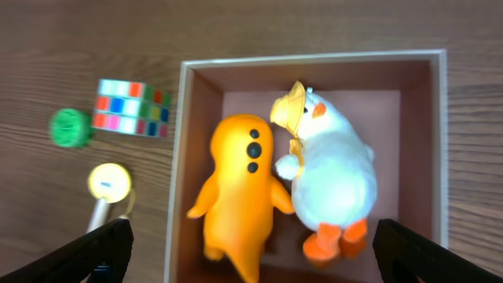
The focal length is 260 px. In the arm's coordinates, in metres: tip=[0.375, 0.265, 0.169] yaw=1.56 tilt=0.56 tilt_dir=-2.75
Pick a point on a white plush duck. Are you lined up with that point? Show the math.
White plush duck: at (327, 166)
Spot straight below the gripper: (288, 190)
Error right in the image ~ 0.034 m
Error up in the image ~ 0.023 m
Image right, in the arm's axes = (cos(yaw), sin(yaw)) = (cos(1.56), sin(1.56)) = (0.011, 1.000)
Image up, in the arm's axes = (-sin(yaw), cos(yaw)) = (-1.000, 0.011)
Move = error right * image right + error up * image up = 0.034 * (0.011, 1.000) + 0.023 * (-1.000, 0.011) = (-0.023, 0.034) m
Goal = tip + move = (0.375, 0.265) + (-0.023, 0.034) = (0.352, 0.299) m
Distance to move = sqrt((-0.023)**2 + 0.034**2) = 0.041 m
Lined up (within 0.02 m)? 0.041 >= 0.02, so no
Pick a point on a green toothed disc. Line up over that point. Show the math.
Green toothed disc: at (71, 122)
Spot straight below the gripper: (288, 190)
Error right in the image ~ -0.286 m
Error up in the image ~ 0.078 m
Image right, in the arm's axes = (cos(yaw), sin(yaw)) = (cos(1.56), sin(1.56)) = (0.011, 1.000)
Image up, in the arm's axes = (-sin(yaw), cos(yaw)) = (-1.000, 0.011)
Move = error right * image right + error up * image up = -0.286 * (0.011, 1.000) + 0.078 * (-1.000, 0.011) = (-0.081, -0.285) m
Goal = tip + move = (0.375, 0.265) + (-0.081, -0.285) = (0.294, -0.020) m
Distance to move = sqrt((-0.081)**2 + (-0.285)**2) = 0.296 m
Lined up to begin with (within 0.02 m)? 0.296 >= 0.02, so no
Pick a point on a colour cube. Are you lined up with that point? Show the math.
Colour cube: at (131, 112)
Spot straight below the gripper: (288, 190)
Error right in the image ~ -0.162 m
Error up in the image ~ 0.077 m
Image right, in the arm's axes = (cos(yaw), sin(yaw)) = (cos(1.56), sin(1.56)) = (0.011, 1.000)
Image up, in the arm's axes = (-sin(yaw), cos(yaw)) = (-1.000, 0.011)
Move = error right * image right + error up * image up = -0.162 * (0.011, 1.000) + 0.077 * (-1.000, 0.011) = (-0.079, -0.161) m
Goal = tip + move = (0.375, 0.265) + (-0.079, -0.161) = (0.296, 0.104) m
Distance to move = sqrt((-0.079)**2 + (-0.161)**2) = 0.179 m
Lined up (within 0.02 m)? 0.179 >= 0.02, so no
